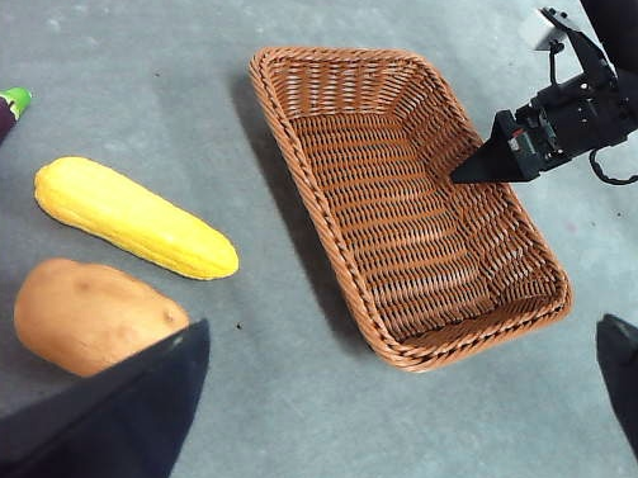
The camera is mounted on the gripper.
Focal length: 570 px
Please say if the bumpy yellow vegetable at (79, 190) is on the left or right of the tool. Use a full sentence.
For alignment with the bumpy yellow vegetable at (79, 190), the direction of travel is left.
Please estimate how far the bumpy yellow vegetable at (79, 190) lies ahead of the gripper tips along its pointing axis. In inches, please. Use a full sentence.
Looking down the gripper's axis, the fingertips are behind the bumpy yellow vegetable at (79, 190) by 9.1 inches.
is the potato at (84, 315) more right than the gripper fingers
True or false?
False.
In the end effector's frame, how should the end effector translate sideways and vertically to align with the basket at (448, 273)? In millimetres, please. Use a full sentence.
The sideways and vertical offset from the gripper's axis to the basket at (448, 273) is 37 millimetres to the right and 145 millimetres down.
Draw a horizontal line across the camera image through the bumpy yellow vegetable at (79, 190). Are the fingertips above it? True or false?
False.
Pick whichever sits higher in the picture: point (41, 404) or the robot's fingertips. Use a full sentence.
In the picture, the robot's fingertips appear higher than point (41, 404).
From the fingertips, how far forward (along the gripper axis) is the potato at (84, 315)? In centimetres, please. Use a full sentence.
Looking down the gripper's axis, the fingertips are behind the potato at (84, 315) by 15.5 centimetres.
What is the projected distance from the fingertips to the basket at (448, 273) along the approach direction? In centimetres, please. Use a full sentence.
Depth-wise, along the approach, the basket at (448, 273) lies in front of the fingers by 33.4 centimetres.
